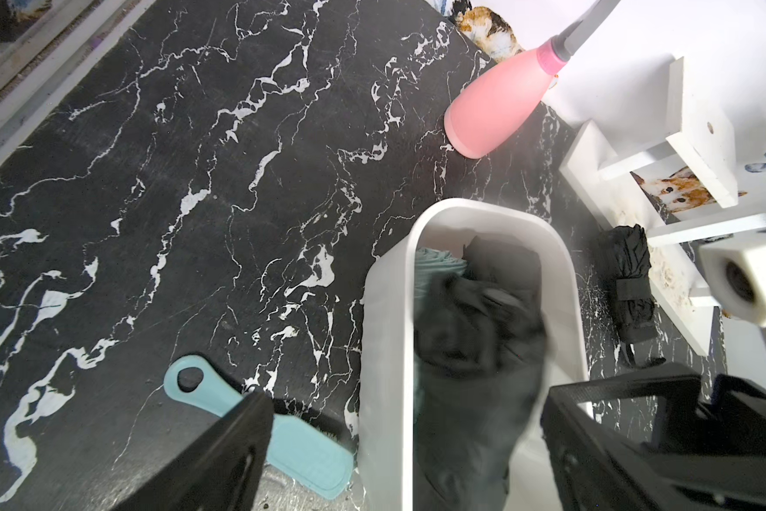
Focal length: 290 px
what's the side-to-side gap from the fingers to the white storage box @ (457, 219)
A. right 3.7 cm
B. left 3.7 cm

A

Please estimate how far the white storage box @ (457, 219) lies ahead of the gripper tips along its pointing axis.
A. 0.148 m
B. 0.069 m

A

